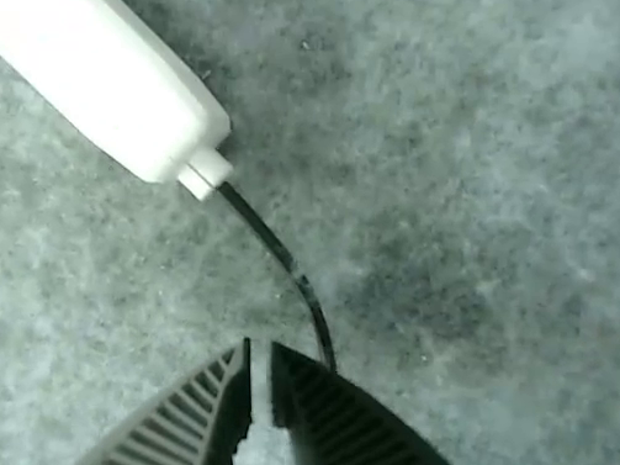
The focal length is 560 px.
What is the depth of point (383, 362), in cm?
13.4
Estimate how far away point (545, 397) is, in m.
0.128
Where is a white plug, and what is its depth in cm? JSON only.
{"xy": [59, 26], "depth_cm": 10.7}
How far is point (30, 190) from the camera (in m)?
0.142
